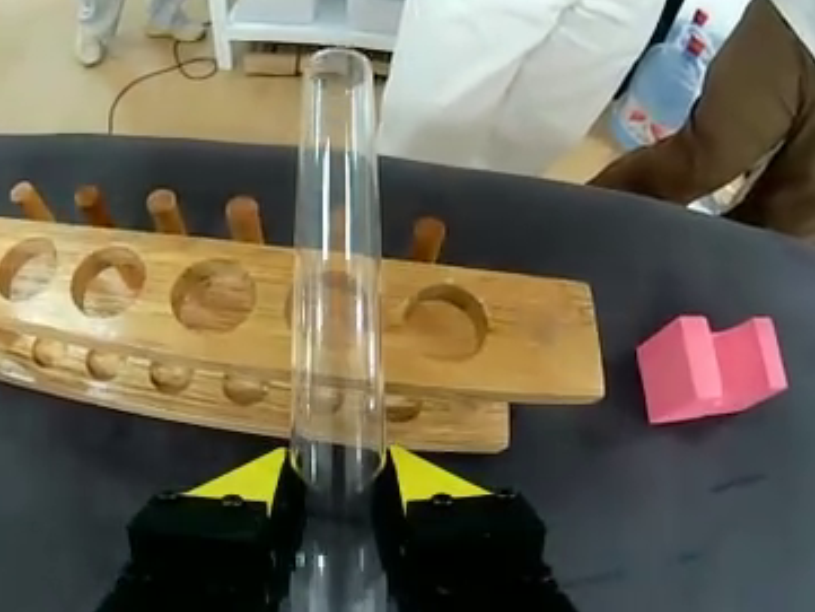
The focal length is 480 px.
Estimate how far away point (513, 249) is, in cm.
23.7
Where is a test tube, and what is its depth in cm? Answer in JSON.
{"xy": [339, 391], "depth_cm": 9.8}
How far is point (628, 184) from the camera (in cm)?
79.2
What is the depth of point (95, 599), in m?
0.138
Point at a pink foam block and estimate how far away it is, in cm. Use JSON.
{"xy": [700, 373], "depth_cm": 16.8}
